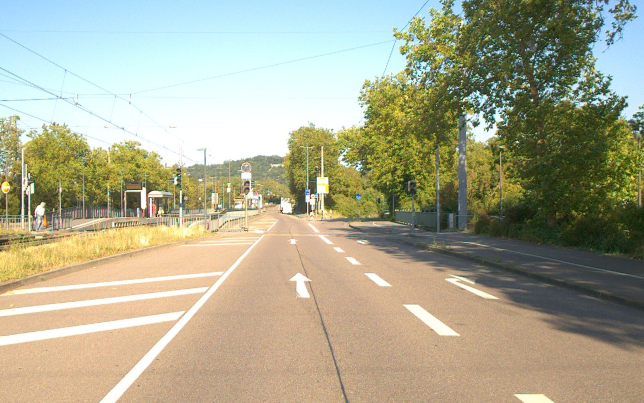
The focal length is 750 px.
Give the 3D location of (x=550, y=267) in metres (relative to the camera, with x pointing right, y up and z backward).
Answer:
(5.38, -1.49, -17.73)

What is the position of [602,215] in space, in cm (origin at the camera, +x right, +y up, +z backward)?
(925, -43, -2485)

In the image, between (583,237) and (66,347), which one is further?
(583,237)

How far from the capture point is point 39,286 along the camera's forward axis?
1386 centimetres

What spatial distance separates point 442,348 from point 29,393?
4.27 meters

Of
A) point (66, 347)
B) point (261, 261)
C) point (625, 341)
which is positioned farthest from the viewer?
point (261, 261)

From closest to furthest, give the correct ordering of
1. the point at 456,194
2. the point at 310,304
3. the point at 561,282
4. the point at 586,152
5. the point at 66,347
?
the point at 66,347 < the point at 310,304 < the point at 561,282 < the point at 586,152 < the point at 456,194

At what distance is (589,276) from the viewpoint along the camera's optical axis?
15439 millimetres

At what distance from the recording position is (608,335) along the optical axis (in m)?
9.22

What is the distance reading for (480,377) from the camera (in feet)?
22.9

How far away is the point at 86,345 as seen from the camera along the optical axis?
26.7ft

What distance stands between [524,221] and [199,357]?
85.1ft

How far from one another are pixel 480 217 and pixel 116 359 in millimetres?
31535

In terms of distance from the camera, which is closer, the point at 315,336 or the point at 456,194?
the point at 315,336

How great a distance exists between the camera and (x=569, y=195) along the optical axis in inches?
1101

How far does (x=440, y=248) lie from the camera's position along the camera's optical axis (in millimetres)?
27228

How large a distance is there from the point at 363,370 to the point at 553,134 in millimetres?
24403

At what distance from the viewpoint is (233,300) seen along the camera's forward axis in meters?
12.2

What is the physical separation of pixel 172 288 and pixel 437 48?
16.0m

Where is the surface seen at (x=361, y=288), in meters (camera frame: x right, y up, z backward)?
(0.75, -1.57, -14.22)

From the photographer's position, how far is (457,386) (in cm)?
651

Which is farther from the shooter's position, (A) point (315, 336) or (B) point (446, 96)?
(B) point (446, 96)

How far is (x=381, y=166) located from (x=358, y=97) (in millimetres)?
9386
